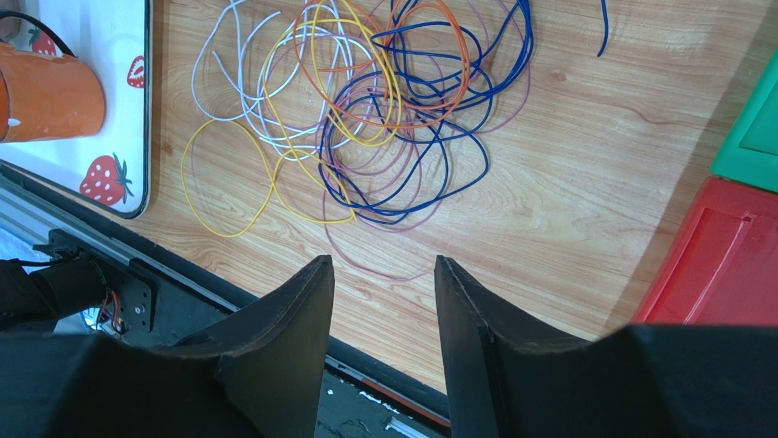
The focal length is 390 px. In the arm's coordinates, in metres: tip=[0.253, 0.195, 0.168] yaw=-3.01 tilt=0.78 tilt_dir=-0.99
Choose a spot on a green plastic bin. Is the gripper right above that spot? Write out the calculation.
Green plastic bin: at (746, 159)
Spot straight below the gripper: (469, 203)
Error right in the image ~ 0.142 m
Error up in the image ~ 0.036 m
Image right, in the arm's axes = (cos(yaw), sin(yaw)) = (cos(-3.01), sin(-3.01)) = (-0.991, -0.131)
Image up, in the arm's axes = (-sin(yaw), cos(yaw)) = (0.131, -0.991)
Move = error right * image right + error up * image up = 0.142 * (-0.991, -0.131) + 0.036 * (0.131, -0.991) = (-0.136, -0.054) m
New position = tip + move = (0.253, 0.195) + (-0.136, -0.054) = (0.117, 0.141) m
Length of the move = sqrt((-0.136)**2 + (-0.054)**2) = 0.146 m
Lined up (within 0.02 m)? 0.146 >= 0.02, so no
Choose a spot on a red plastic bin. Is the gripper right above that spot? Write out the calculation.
Red plastic bin: at (714, 286)
Spot straight below the gripper: (469, 203)
Error right in the image ~ 0.138 m
Error up in the image ~ -0.030 m
Image right, in the arm's axes = (cos(yaw), sin(yaw)) = (cos(-3.01), sin(-3.01)) = (-0.991, -0.131)
Image up, in the arm's axes = (-sin(yaw), cos(yaw)) = (0.131, -0.991)
Move = error right * image right + error up * image up = 0.138 * (-0.991, -0.131) + (-0.030) * (0.131, -0.991) = (-0.141, 0.012) m
New position = tip + move = (0.253, 0.195) + (-0.141, 0.012) = (0.112, 0.207) m
Length of the move = sqrt((-0.141)**2 + 0.012**2) = 0.142 m
Lined up (within 0.02 m)? 0.142 >= 0.02, so no
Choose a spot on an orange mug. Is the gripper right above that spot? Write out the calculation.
Orange mug: at (52, 98)
Spot straight below the gripper: (469, 203)
Error right in the image ~ -0.395 m
Error up in the image ~ 0.089 m
Image right, in the arm's axes = (cos(yaw), sin(yaw)) = (cos(-3.01), sin(-3.01)) = (-0.991, -0.131)
Image up, in the arm's axes = (-sin(yaw), cos(yaw)) = (0.131, -0.991)
Move = error right * image right + error up * image up = -0.395 * (-0.991, -0.131) + 0.089 * (0.131, -0.991) = (0.403, -0.036) m
New position = tip + move = (0.253, 0.195) + (0.403, -0.036) = (0.656, 0.159) m
Length of the move = sqrt(0.403**2 + (-0.036)**2) = 0.405 m
Lined up (within 0.02 m)? 0.405 >= 0.02, so no
